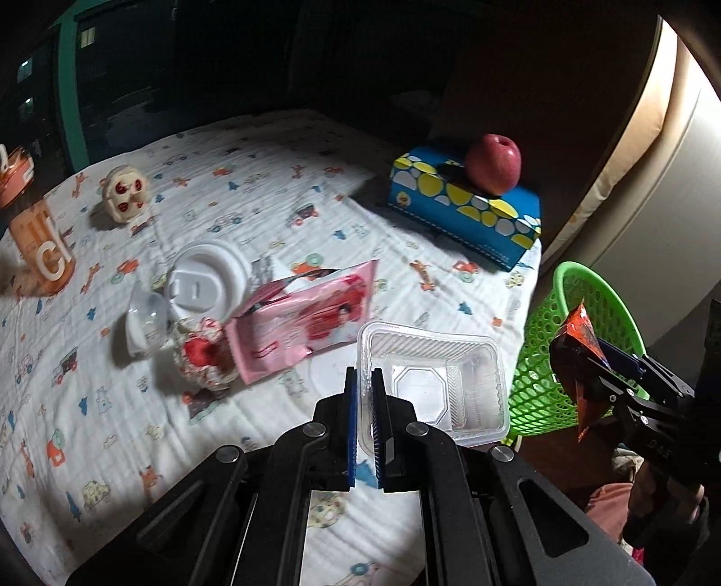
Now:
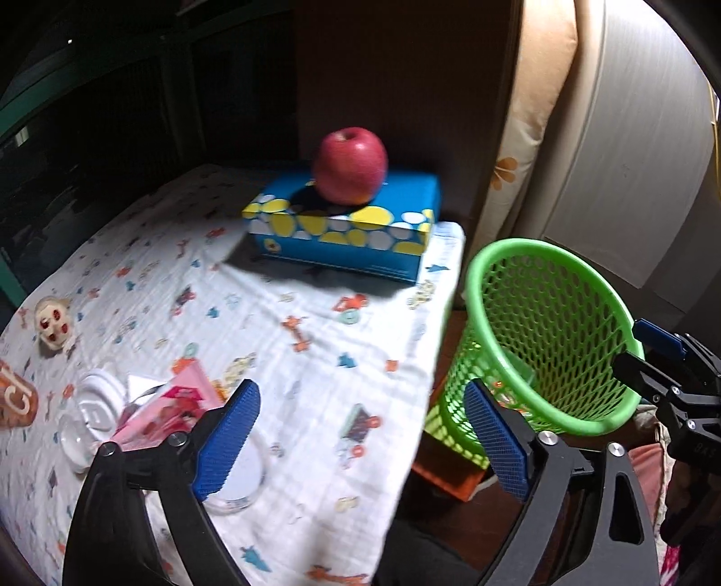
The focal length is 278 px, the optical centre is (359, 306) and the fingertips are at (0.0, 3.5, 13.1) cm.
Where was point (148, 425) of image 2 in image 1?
[312, 304]
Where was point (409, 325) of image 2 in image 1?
[507, 298]
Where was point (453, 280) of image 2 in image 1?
[536, 278]
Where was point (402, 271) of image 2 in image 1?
[505, 257]
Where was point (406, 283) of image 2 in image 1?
[503, 268]
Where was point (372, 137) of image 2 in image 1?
[517, 150]
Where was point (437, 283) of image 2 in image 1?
[526, 276]
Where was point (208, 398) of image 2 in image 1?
[368, 298]
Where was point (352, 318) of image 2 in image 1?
[468, 278]
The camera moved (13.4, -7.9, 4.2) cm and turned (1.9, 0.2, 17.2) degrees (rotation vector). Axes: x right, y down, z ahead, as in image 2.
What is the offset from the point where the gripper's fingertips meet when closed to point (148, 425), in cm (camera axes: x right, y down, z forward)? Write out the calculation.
Match in image 1: (312, 304)
Lens distortion: too large to triangulate
Depth ≈ 15.6 cm
Right of the camera ≈ -16.6 cm
Down from the camera ≈ 9.3 cm
Offset = (right, down, depth) - fingertips = (-16.6, 9.3, 15.6) - (0.0, 3.5, 13.1) = (-16.6, 5.8, 2.5) cm
Between the fingers? no
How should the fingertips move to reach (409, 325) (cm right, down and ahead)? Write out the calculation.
Match in image 1: (507, 298)
Lens distortion: too large to triangulate
Depth ≈ 29.6 cm
Right of the camera = (x - centre x) * depth / focal length = (409 - 359) * 29.6 / 278 = 5.3 cm
Down from the camera = (y - centre y) * depth / focal length = (325 - 306) * 29.6 / 278 = 2.0 cm
Offset = (right, down, depth) - fingertips = (5.3, 2.0, 29.6) - (0.0, 3.5, 13.1) = (5.3, -1.5, 16.5) cm
Between the fingers? no
